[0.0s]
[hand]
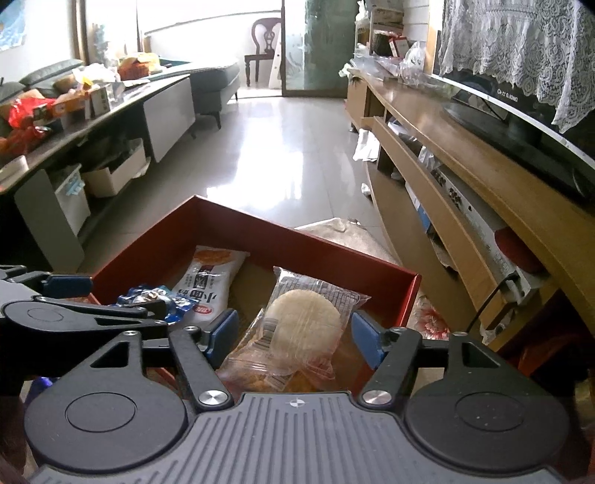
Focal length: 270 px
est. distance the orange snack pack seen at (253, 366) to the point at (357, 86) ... 133.3 centimeters
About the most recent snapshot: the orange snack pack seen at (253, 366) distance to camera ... 17.5 centimeters
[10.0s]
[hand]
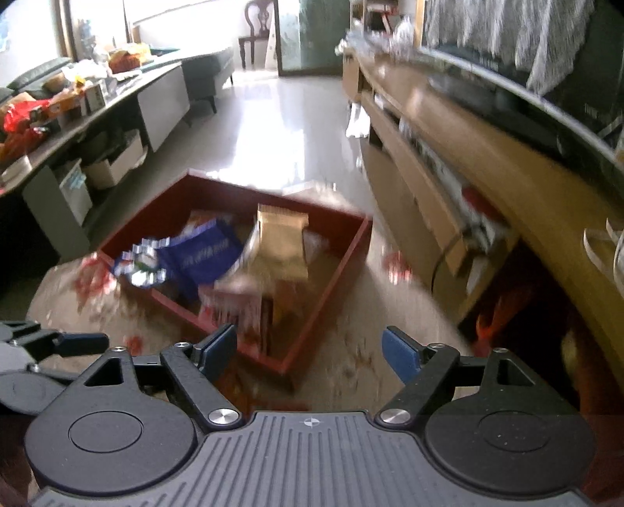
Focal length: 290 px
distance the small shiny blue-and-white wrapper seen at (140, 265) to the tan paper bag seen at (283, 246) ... 15.3 centimeters
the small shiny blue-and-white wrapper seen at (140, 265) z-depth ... 26.3 centimeters
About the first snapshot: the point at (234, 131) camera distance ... 148.3 centimeters
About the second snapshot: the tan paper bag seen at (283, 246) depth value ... 24.4 centimeters
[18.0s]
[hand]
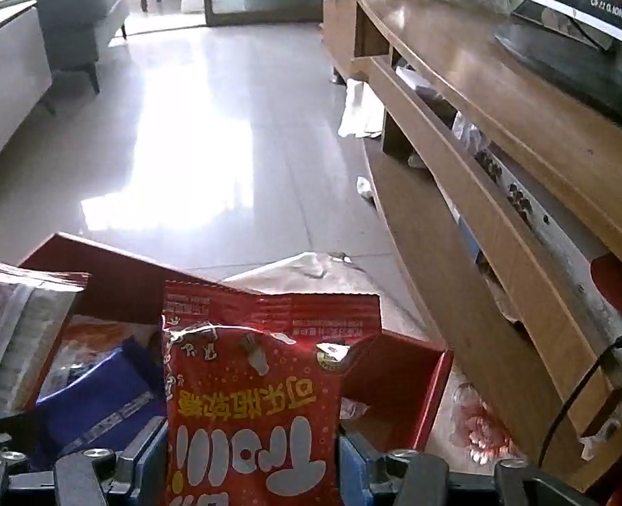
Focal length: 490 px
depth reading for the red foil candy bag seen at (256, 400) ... 11.9 centimeters
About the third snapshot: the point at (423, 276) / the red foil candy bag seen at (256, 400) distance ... 53.1 centimeters
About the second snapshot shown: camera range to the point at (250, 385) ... 24.7 centimeters
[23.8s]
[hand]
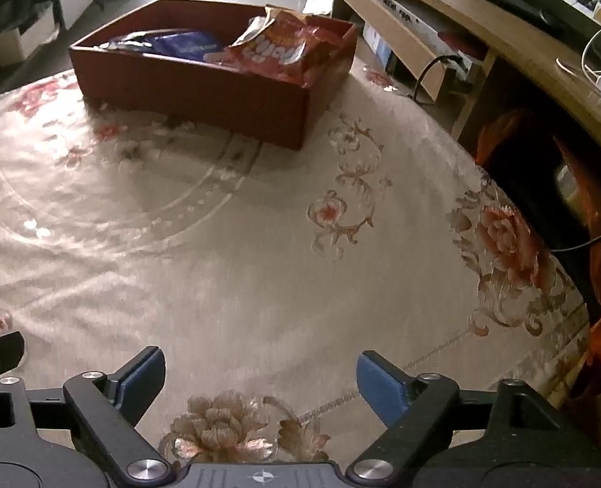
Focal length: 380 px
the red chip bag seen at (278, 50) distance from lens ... 30.2 centimeters
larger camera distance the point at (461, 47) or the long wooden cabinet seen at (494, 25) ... the point at (461, 47)
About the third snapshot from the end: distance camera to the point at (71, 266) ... 34.7 centimeters
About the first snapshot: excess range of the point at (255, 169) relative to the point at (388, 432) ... 104.8 centimeters
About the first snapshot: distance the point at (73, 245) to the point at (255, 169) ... 76.1 centimeters
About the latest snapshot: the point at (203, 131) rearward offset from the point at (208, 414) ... 14.0 centimeters
